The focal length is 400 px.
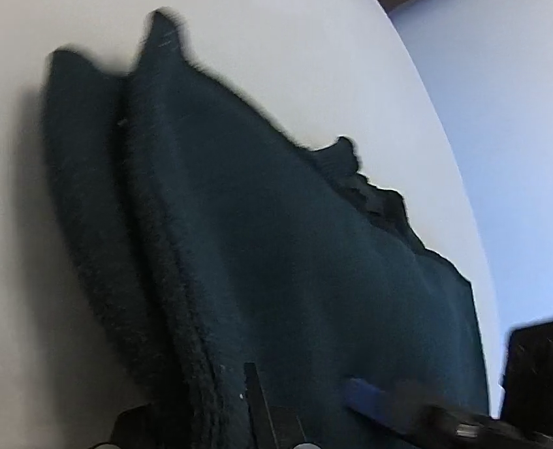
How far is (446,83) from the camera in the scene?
173.2cm

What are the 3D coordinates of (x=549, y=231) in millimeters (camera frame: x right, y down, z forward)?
(1019, -12, 1250)

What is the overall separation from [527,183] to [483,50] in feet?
2.349

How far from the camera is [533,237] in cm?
129.1

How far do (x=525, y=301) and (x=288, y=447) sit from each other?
1486mm

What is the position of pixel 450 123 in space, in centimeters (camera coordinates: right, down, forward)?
(79.3, -46.5, 166.9)

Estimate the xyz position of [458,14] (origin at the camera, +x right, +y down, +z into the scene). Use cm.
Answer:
(99.2, -111.6, 177.5)

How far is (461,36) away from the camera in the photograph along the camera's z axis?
1735mm

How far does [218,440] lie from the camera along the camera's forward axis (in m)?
0.082

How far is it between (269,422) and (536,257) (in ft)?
4.974

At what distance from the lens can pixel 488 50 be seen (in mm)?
1618

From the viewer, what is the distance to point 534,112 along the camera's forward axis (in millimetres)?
1398

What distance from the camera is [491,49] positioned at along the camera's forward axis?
1603 millimetres

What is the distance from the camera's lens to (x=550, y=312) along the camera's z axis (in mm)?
1164

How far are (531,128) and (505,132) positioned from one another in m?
0.120

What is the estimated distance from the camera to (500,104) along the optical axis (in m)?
1.518
